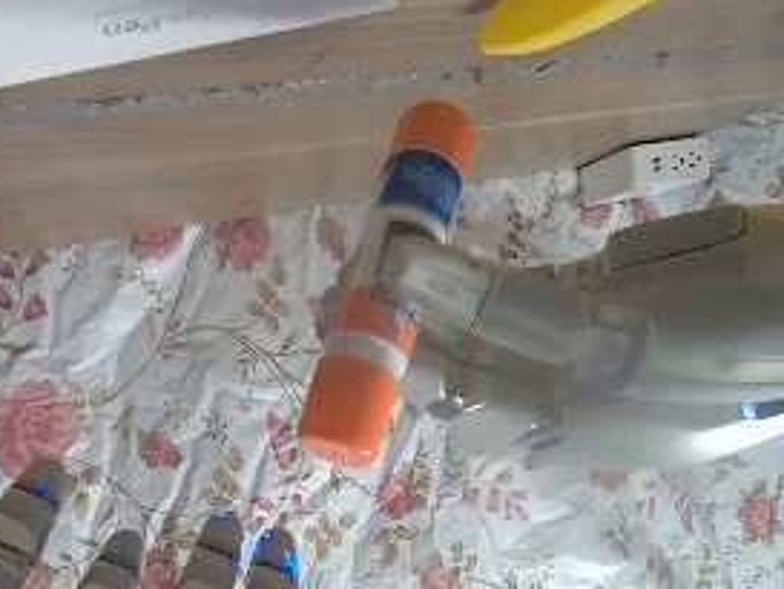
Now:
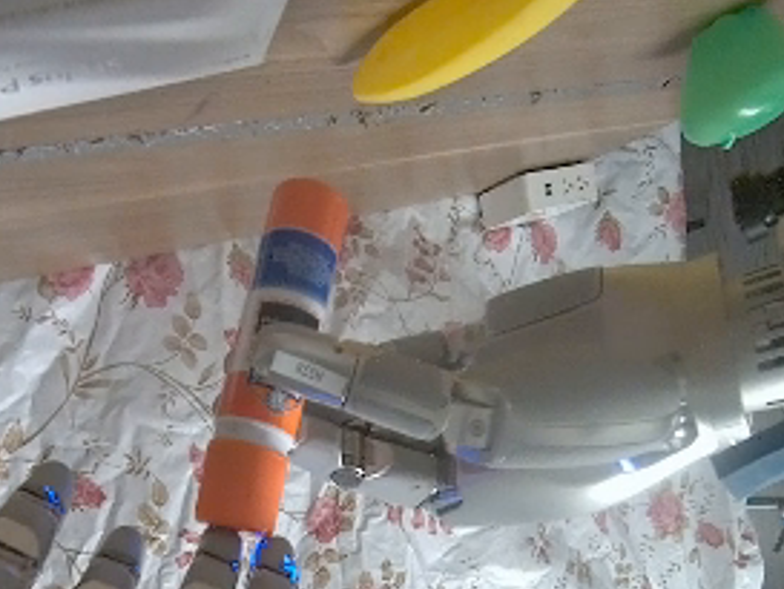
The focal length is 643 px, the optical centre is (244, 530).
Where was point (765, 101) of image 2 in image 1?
out of view
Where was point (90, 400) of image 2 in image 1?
[173, 361]
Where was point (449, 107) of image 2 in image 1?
[568, 67]
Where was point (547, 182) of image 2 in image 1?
[655, 156]
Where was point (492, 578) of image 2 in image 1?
[567, 569]
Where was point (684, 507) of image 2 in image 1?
[778, 510]
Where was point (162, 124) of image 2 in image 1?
[278, 76]
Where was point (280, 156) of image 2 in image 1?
[386, 115]
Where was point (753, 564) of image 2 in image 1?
out of view
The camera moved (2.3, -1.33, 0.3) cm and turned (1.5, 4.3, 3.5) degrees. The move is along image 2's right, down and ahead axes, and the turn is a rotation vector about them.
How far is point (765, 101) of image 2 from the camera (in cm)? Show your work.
Same point in image 1: out of view, so can't triangulate
Estimated depth ≈ 43.9 cm
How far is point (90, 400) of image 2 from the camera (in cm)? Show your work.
Same point in image 1: (173, 361)
Lens distortion: small, but non-square pixels can throw off triangulation
Estimated depth ≈ 61.8 cm
